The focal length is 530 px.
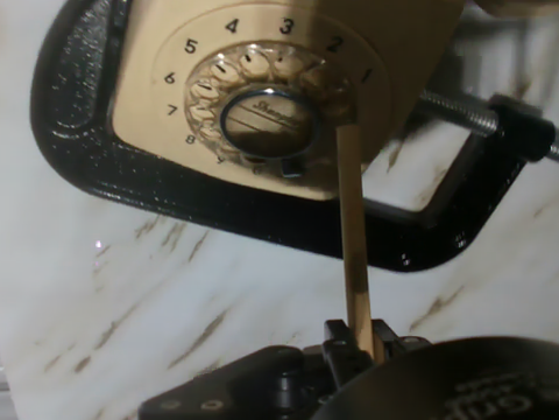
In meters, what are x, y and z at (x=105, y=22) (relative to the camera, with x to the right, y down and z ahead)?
(-0.089, -0.096, 0.269)

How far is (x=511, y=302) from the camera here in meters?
0.429

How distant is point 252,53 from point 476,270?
10.91 inches

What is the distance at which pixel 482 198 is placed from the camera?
35.9 centimetres

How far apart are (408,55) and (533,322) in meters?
0.315

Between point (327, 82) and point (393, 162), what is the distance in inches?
5.60

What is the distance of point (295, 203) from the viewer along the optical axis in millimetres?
349

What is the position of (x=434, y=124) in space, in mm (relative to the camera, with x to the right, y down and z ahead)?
(100, -55, 343)

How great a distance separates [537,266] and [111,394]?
1.158 ft

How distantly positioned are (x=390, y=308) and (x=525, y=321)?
0.119m

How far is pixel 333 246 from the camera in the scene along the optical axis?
0.371m

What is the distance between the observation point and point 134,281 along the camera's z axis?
0.375 m

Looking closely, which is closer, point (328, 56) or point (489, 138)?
point (328, 56)

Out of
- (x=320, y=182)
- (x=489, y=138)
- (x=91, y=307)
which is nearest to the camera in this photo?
(x=320, y=182)

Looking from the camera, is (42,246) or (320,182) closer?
(320,182)

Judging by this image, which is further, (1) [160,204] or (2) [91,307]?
(2) [91,307]

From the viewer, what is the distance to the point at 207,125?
25.0 centimetres

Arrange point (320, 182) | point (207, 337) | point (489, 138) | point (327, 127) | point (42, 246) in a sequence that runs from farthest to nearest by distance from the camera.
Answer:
point (207, 337), point (42, 246), point (489, 138), point (320, 182), point (327, 127)

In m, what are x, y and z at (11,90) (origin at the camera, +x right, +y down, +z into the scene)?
(-0.153, -0.068, 0.298)

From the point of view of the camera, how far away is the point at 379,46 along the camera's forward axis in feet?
0.702

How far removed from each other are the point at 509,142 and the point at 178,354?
28.3 cm

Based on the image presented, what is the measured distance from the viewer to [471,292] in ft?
1.371

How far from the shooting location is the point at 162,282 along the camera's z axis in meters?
0.379
